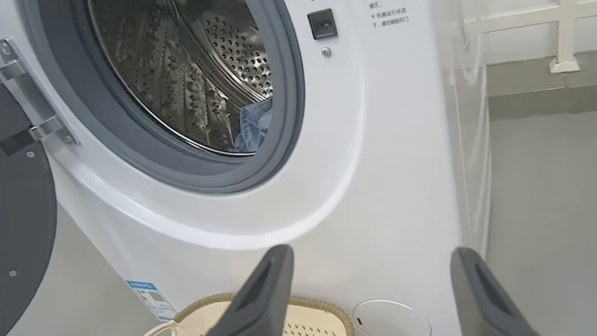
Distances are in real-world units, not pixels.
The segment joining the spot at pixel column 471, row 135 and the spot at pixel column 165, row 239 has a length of 42.4cm.
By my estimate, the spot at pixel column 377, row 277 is 44.7cm from the camera.
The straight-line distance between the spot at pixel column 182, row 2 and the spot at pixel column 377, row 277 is 55.2cm.
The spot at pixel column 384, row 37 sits 30.3cm from the camera.
